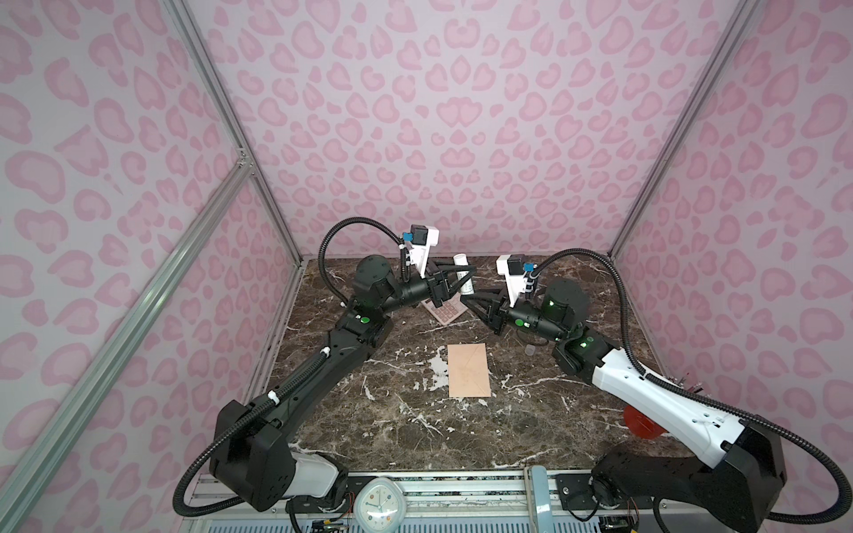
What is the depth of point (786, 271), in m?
0.66
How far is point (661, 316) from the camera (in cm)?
103.2
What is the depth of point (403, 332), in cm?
102.6
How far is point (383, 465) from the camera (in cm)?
79.1
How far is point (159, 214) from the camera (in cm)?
68.4
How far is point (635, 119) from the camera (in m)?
0.90
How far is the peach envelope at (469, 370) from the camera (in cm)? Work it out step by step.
True span ~ 16.2 cm
Opposite edges: (468, 343), (470, 397)
Span in the image = sqrt((470 - 468)**2 + (397 - 343)**2) = 54 px
Focal length ~ 330 px
Depth = focal length * true span / span in the image = 330 * 16.2 / 54 = 99.0 cm
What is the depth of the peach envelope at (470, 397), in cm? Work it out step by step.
True span ~ 11.1 cm
Opposite edges: (450, 397), (491, 397)
Span in the image = 491 - 450 = 41 px
Depth = focal length * true span / span in the image = 330 * 11.1 / 41 = 89.3 cm
